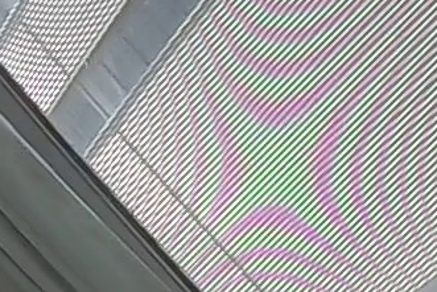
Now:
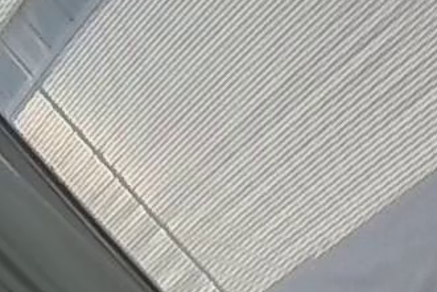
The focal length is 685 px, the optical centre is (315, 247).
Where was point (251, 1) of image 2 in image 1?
[328, 43]
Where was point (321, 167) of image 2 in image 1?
[403, 209]
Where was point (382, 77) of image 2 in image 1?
out of view
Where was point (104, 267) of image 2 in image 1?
out of view
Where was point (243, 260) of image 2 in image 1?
out of view
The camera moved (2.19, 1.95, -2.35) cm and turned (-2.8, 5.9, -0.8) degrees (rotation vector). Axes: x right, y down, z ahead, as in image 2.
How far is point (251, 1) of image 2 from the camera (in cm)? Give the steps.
Same point in image 1: (328, 43)
Lens distortion: too large to triangulate
Depth by eye ~ 116.7 cm
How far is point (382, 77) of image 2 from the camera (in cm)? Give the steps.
Same point in image 1: out of view, so can't triangulate
Depth by eye ~ 116.2 cm
